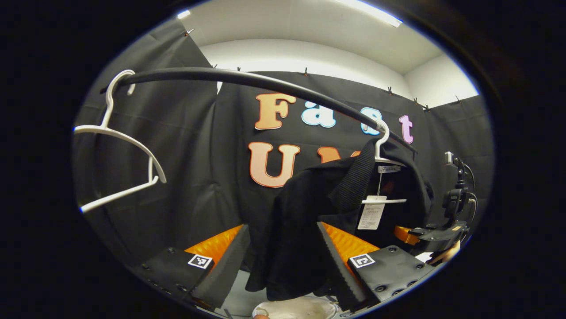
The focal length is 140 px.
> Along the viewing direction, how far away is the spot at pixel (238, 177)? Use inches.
37.0 inches
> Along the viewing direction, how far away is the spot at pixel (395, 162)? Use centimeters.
21.4 centimeters
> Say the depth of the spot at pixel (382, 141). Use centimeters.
22.9 centimeters
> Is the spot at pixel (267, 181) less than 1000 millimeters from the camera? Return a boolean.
true
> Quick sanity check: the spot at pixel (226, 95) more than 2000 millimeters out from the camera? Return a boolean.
false
